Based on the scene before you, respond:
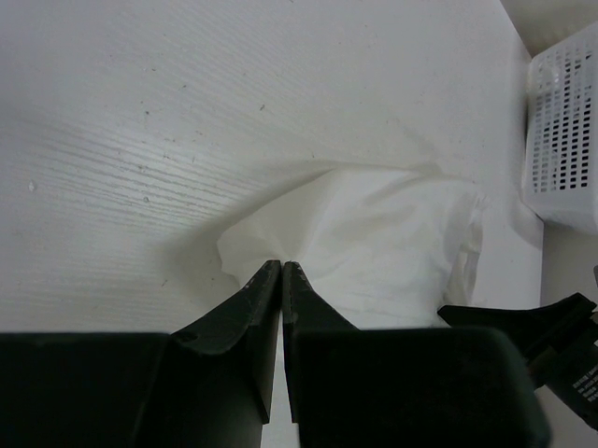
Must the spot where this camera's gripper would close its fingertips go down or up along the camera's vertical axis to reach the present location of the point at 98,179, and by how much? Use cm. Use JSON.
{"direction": "up", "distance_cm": 4.1}

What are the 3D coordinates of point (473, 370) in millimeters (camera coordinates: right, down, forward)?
(16, 12, 31)

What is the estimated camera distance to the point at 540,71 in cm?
62.9

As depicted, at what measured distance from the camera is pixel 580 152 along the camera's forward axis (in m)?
0.55

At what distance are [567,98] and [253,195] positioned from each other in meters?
0.61

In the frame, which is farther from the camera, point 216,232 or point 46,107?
point 216,232

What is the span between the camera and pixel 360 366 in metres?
0.03

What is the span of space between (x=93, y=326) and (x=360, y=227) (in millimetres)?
200

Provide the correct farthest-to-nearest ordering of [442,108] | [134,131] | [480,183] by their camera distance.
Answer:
1. [480,183]
2. [442,108]
3. [134,131]

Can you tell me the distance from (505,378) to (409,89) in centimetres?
38.6

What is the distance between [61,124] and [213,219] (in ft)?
0.29

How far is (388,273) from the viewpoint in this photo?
32.0 cm

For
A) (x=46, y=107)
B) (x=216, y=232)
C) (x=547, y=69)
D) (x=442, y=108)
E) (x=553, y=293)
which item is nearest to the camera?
(x=46, y=107)

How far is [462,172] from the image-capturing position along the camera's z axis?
45.3cm

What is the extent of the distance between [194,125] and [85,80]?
5.8 centimetres

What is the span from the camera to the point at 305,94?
26.9 cm

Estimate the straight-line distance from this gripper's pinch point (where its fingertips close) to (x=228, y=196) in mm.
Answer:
90

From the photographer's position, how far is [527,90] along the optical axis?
2.100ft

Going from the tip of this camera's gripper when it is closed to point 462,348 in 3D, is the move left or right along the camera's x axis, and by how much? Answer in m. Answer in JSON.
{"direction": "right", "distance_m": 0.020}

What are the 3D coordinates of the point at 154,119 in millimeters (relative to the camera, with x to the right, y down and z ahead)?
(-73, -58, 193)

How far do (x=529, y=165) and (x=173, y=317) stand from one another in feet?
2.10

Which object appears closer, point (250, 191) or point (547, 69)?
point (250, 191)

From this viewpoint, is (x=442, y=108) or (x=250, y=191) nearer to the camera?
(x=250, y=191)

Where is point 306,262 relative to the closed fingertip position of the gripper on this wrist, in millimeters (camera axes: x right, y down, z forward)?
(14, 7, 104)

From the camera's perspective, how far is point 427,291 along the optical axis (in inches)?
14.34

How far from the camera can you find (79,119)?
0.17m

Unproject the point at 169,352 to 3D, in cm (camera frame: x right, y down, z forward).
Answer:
(-1.1, 1.1, 3.3)
